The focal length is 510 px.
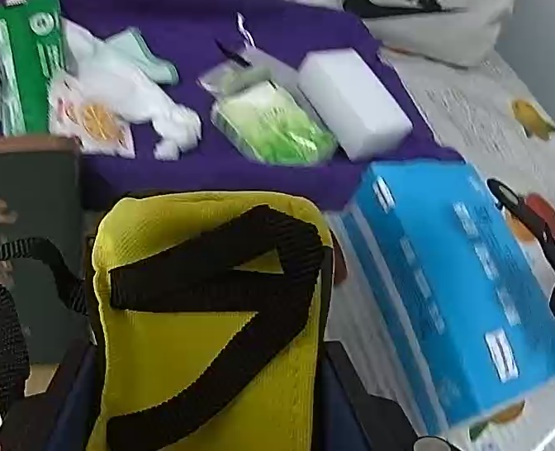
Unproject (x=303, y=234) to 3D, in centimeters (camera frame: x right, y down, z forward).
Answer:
(0.6, 0.2, 11.5)

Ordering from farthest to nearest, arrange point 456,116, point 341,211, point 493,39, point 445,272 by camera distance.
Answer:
point 493,39 > point 456,116 > point 341,211 > point 445,272

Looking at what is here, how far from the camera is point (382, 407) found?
93mm

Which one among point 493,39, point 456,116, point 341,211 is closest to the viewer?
point 341,211

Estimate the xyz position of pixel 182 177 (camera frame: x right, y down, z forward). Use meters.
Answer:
(-0.054, -0.027, 0.282)

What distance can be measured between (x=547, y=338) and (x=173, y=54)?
0.336 m

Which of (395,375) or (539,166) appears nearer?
(395,375)

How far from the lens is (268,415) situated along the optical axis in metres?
0.110

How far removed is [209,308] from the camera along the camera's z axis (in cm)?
11.6

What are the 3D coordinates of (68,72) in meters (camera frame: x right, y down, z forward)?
(-0.135, -0.102, 0.304)

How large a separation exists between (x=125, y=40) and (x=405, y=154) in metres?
0.230

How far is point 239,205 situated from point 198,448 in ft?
0.193

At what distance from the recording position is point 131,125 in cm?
32.5

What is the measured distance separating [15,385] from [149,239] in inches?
2.16

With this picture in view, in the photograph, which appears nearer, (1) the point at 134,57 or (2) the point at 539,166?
(1) the point at 134,57

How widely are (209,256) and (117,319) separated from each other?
0.027 meters

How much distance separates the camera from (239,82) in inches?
13.30

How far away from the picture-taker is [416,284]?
0.882 feet

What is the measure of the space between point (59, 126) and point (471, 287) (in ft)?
0.820

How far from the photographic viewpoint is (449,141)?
0.435 metres

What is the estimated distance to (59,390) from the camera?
9.1cm

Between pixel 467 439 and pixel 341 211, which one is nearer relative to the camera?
pixel 467 439

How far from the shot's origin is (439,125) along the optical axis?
0.447 meters
